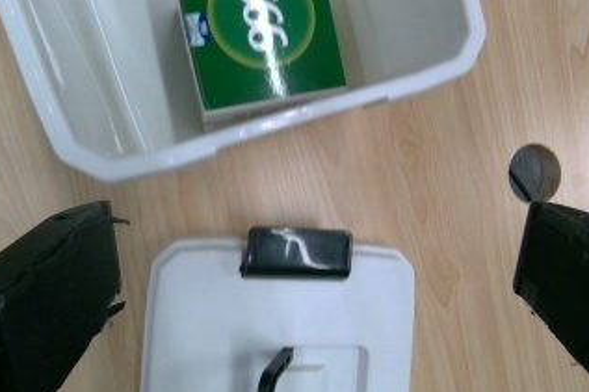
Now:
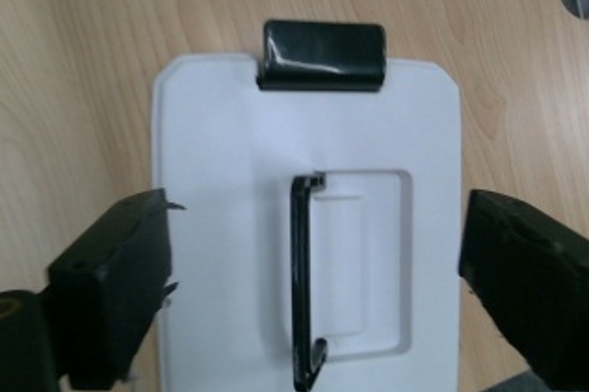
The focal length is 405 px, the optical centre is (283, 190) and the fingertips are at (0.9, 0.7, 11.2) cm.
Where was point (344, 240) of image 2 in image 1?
out of view
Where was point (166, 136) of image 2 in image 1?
[158, 314]
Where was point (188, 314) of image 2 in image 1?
out of view
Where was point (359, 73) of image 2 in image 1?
[328, 269]
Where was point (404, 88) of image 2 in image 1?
[367, 277]
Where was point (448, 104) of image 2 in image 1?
[404, 291]
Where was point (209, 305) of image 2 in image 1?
out of view
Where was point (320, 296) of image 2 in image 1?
out of view
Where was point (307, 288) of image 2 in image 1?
out of view
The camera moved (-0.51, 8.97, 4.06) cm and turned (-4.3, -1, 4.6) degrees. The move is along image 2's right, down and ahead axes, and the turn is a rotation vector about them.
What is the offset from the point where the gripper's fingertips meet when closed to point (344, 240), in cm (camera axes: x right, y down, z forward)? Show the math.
Same point in image 1: out of view, so can't triangulate
Depth by eye ≈ 22.9 cm
Right of the camera = (x − centre x) × depth / focal length = (344 − 283) × 22.9 / 405 = 3.4 cm
Down from the camera = (y − centre y) × depth / focal length = (240 − 190) × 22.9 / 405 = 2.8 cm
From the fingertips = (right, down, depth) − fingertips = (3.4, 2.8, 22.9) − (0.9, 0.7, 11.2) = (2.5, 2.1, 11.7) cm
Is that point where the fingertips would close? no
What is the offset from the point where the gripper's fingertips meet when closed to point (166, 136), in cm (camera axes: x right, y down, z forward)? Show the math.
Same point in image 1: (158, 314)
Lens distortion: small
Corrected for the turn = (158, 314) rotated by (4.3, 1, -4.6) degrees = (177, 290)
Disparity in y = 290 − 136 = 154 px
Pixels from centre = 290 − 190 = 100 px
Depth = (focal length × move down − pixels from centre × move ahead) / disparity = (405 × 8.97 − 100 × 4.06) / 154 = (3632.85 − 406) / 154 = 3226.85 / 154 = 21.0 cm
Right of the camera = (x − centre x) × depth / focal length = (166 − 283) × 21.0 / 405 = -6.1 cm
Down from the camera = (y − centre y) × depth / focal length = (136 − 190) × 21.0 / 405 = -2.8 cm
From the fingertips = (right, down, depth) − fingertips = (-6.1, -2.8, 21.0) − (0.9, 0.7, 11.2) = (-7.0, -3.5, 9.8) cm
Is that point where the fingertips would close? no
